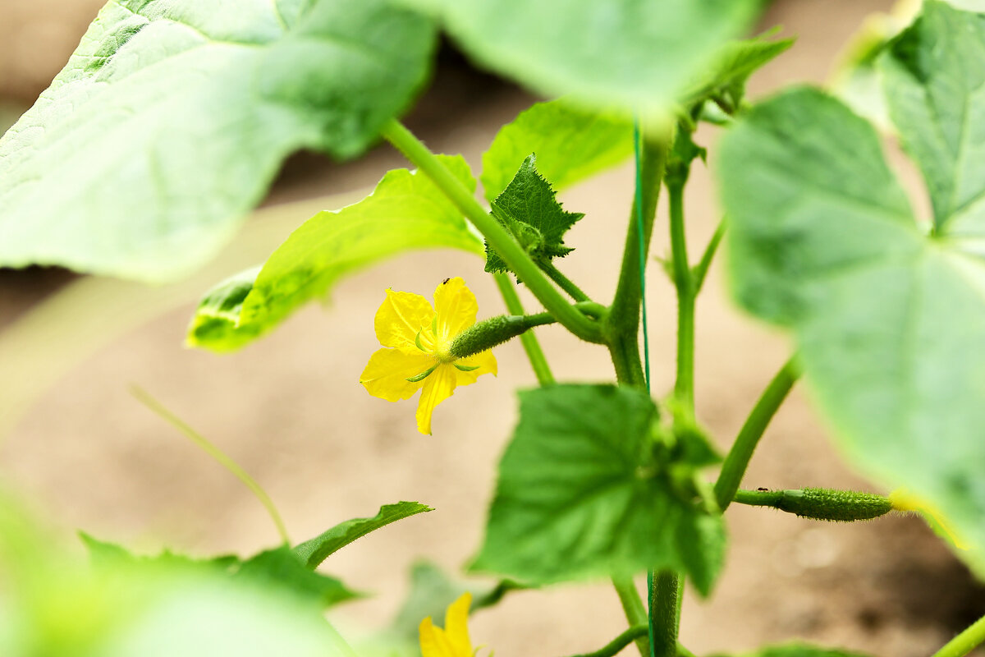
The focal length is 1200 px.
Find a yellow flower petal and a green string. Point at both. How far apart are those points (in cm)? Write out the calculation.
Yellow flower petal: pixel (394, 374), depth ≈ 39.0 cm
Green string: pixel (640, 242), depth ≈ 32.3 cm
Gap in the image plane ≈ 8.1 cm
Depth gap = 39.0 − 32.3 = 6.7 cm
Total distance = √(gap in the image plane² + depth gap²) = √(8.1² + 6.7²) = 10.5 cm
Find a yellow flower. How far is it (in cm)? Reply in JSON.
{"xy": [424, 349], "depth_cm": 38.2}
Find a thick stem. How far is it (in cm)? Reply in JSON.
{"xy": [634, 266], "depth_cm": 33.1}
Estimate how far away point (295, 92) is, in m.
0.281
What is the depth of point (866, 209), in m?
0.276
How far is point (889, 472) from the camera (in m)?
0.248
